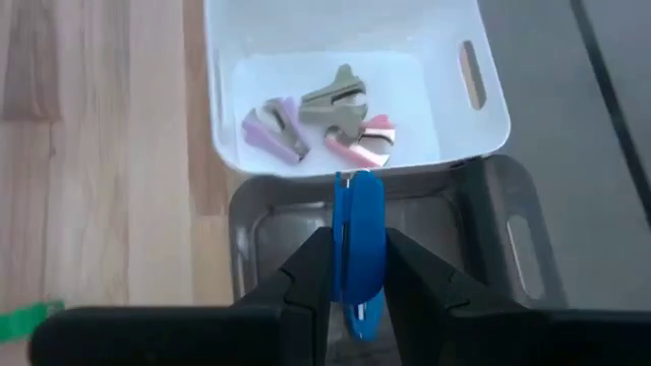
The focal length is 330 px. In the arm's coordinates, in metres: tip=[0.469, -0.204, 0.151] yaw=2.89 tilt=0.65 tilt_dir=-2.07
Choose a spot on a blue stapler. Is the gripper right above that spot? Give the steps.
Blue stapler: at (358, 244)
Where the gripper would land: (358, 240)
Gap right in the picture ≈ -0.003 m
Gap up in the picture ≈ -0.003 m
Picture right, in the arm's axes = (cos(yaw), sin(yaw)) = (cos(2.89), sin(2.89)) = (-0.969, 0.249)
Picture up, in the arm's axes = (-sin(yaw), cos(yaw)) = (-0.249, -0.969)
Move = gap right × picture right + gap up × picture up = -0.003 × (-0.969, 0.249) + (-0.003) × (-0.249, -0.969) = (0.004, 0.002) m
Target = tip + move = (0.469, -0.204) + (0.004, 0.002) = (0.473, -0.202) m
Length of the move = √(0.004² + 0.002²) = 0.004 m
Lined up (within 0.02 m)? 0.004 < 0.02, so yes
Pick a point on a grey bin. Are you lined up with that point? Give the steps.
Grey bin: at (488, 220)
Where the gripper would land: (358, 240)
Gap right in the picture ≈ 0.147 m
Gap up in the picture ≈ 0.032 m
Picture right, in the arm's axes = (cos(yaw), sin(yaw)) = (cos(2.89), sin(2.89)) = (-0.969, 0.249)
Picture up, in the arm's axes = (-sin(yaw), cos(yaw)) = (-0.249, -0.969)
Move = gap right × picture right + gap up × picture up = 0.147 × (-0.969, 0.249) + 0.032 × (-0.249, -0.969) = (-0.150, 0.006) m
Target = tip + move = (0.469, -0.204) + (-0.150, 0.006) = (0.319, -0.198) m
Length of the move = √((-0.150)² + 0.006²) = 0.150 m
Lined up (within 0.02 m)? 0.150 ≥ 0.02, so no
